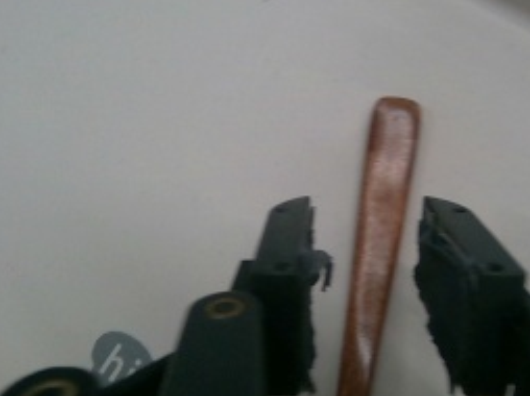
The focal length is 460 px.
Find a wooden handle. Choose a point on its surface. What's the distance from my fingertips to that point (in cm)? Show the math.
Where the fingertips would meet: pixel (364, 236), depth ≈ 11.2 cm
Wooden handle: pixel (382, 186), depth ≈ 14.6 cm
Ahead = object depth - fingertip depth = 14.6 - 11.2 = 3.4 cm
Right of the fingertips ≈ 0.8 cm
Down from the fingertips ≈ -1.4 cm
Distance = sqrt(ahead^2 + right^2 + down^2) = sqrt(3.4^2 + 0.8^2 + (-1.4)^2) = 3.8 cm
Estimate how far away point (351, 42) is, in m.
0.169
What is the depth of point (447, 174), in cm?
14.6
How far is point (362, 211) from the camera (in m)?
0.145
